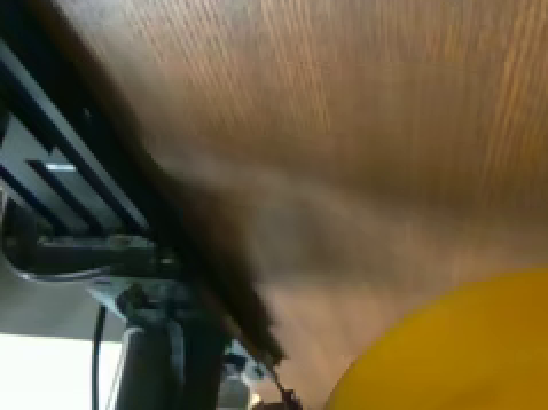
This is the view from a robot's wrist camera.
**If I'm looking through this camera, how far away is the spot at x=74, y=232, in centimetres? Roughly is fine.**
38 cm

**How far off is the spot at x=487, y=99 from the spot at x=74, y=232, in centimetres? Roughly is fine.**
22 cm

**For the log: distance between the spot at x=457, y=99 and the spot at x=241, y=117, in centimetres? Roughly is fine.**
8 cm

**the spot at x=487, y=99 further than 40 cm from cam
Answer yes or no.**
no

